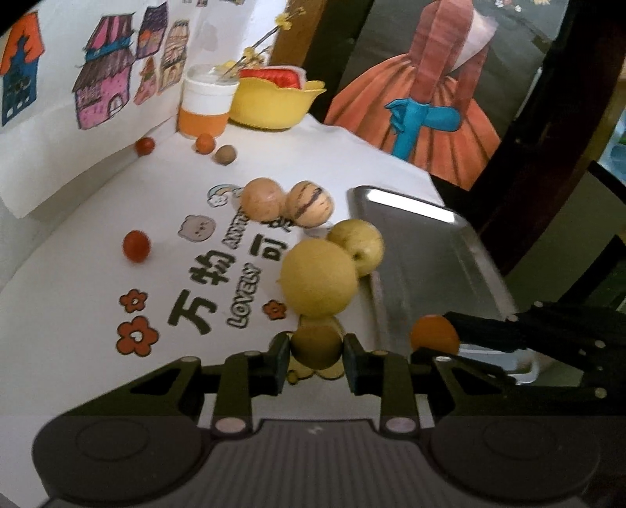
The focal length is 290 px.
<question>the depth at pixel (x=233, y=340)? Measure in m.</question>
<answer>0.192 meters</answer>
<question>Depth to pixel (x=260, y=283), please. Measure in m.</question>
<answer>0.236 meters</answer>
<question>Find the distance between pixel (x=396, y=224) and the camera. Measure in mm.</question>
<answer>380 millimeters</answer>
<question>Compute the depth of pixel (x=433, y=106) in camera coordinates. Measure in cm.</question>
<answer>76.0 centimeters</answer>
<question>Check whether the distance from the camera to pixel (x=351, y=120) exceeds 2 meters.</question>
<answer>no</answer>
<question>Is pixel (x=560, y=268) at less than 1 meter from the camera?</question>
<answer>yes</answer>
